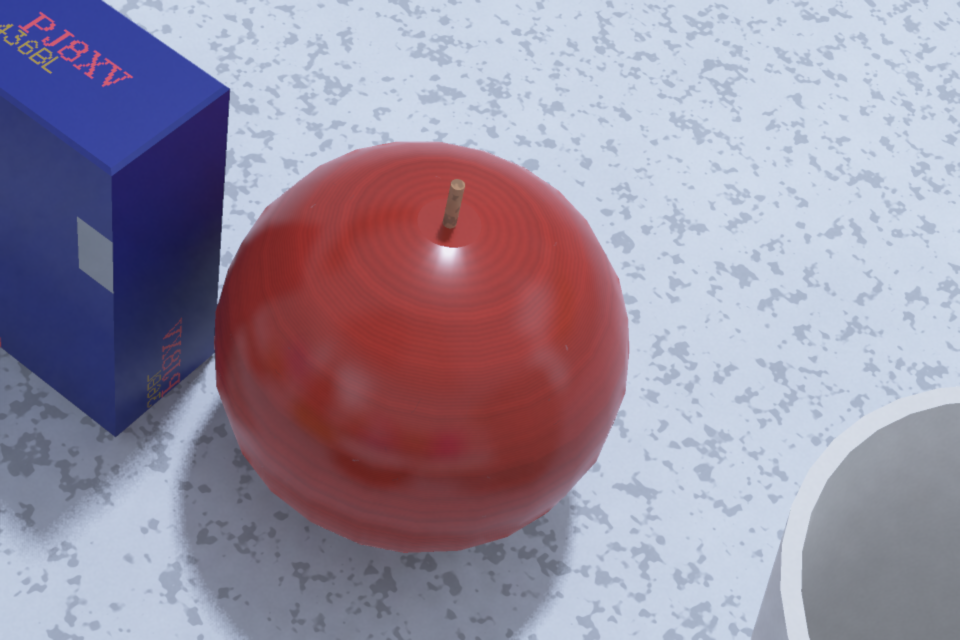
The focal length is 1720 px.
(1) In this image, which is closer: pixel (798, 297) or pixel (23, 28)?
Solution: It's pixel (23, 28).
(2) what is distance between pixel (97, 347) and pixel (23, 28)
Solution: Somewhere around 63 mm.
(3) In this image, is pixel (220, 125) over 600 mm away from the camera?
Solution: no
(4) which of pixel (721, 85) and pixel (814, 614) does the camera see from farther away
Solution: The more distant is pixel (721, 85).
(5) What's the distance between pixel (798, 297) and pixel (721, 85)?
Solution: About 70 mm.
